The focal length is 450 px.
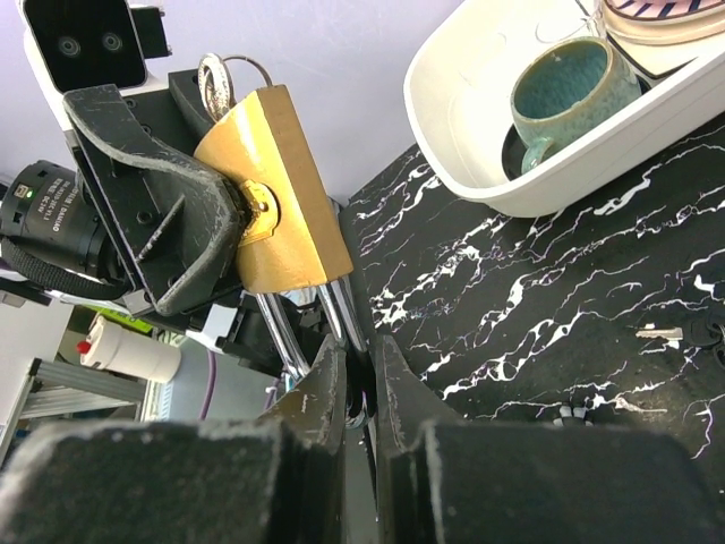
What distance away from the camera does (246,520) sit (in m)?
0.033

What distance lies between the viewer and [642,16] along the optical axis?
42.4 centimetres

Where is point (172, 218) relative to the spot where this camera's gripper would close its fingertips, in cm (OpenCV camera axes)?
(-6.7, -4.0, 0.7)

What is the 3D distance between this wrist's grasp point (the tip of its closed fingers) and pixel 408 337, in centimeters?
36.9

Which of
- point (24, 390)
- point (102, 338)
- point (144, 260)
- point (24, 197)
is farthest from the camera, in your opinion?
point (24, 390)

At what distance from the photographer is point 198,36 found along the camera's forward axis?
55.5 centimetres

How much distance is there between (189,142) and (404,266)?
15.33 inches

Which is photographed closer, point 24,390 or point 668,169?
point 668,169

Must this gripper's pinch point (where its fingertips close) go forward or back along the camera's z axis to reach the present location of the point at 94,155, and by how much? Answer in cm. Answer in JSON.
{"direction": "forward", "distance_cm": 3.0}

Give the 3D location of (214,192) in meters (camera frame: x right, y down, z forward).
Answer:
(-0.042, -0.023, 0.122)

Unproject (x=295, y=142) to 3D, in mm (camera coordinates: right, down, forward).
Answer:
(-17, -33, 107)

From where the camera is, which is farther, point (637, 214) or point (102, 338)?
point (102, 338)

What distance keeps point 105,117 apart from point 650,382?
379 mm

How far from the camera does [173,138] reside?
19.9 centimetres

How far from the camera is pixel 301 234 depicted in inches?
4.28

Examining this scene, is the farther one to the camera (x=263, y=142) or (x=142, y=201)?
(x=142, y=201)

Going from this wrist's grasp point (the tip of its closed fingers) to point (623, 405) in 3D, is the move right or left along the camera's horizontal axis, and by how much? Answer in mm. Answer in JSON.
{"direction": "right", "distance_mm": 197}

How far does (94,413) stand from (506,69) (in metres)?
2.654

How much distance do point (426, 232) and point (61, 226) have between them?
407 millimetres

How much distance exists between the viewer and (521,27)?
0.564 metres

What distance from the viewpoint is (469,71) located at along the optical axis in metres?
0.595

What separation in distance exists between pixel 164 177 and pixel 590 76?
0.406 m

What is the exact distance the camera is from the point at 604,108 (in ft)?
1.202

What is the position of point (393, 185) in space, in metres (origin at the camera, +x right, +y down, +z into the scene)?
(0.039, -0.134, 0.653)

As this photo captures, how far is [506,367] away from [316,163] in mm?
461

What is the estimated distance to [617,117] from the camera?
1.102ft

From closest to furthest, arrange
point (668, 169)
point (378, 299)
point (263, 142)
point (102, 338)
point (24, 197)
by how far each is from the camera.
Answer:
point (263, 142) → point (24, 197) → point (668, 169) → point (378, 299) → point (102, 338)
